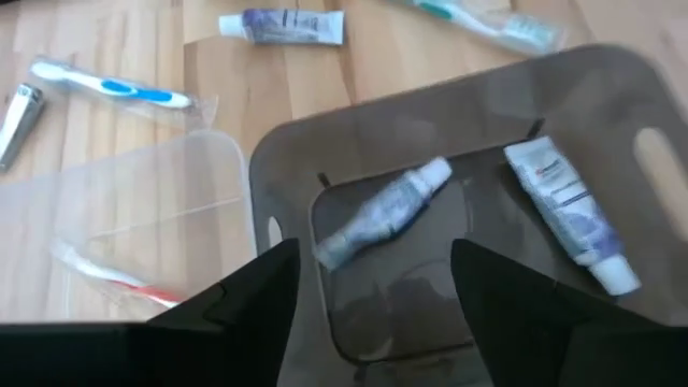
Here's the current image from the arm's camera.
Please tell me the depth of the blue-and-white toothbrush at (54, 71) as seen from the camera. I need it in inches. Around 12.1 inches.
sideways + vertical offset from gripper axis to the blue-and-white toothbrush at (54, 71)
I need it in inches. 10.8 inches to the left / 2.2 inches up.
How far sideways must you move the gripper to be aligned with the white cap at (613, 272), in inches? 5.1 inches to the right.
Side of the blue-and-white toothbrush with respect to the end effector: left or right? Left.
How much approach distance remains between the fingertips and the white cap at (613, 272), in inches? Around 2.3 inches.
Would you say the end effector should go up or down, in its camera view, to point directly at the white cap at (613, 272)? Down.
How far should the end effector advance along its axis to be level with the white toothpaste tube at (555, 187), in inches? Around 3.7 inches.
